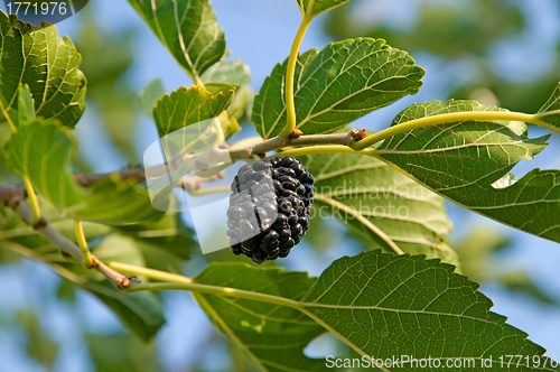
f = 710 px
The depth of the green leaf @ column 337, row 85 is 14.7 centimeters.
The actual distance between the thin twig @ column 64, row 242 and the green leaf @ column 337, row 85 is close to 6.6 centimeters.
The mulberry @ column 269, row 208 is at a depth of 14.0 centimeters.
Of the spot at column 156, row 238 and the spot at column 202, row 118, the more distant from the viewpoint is the spot at column 156, row 238.
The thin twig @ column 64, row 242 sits 15.0 centimeters from the camera.
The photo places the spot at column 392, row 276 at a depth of 14.7 centimeters.
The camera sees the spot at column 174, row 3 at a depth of 16.5 centimeters.
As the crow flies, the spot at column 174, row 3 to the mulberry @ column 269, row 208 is 5.7 centimeters.
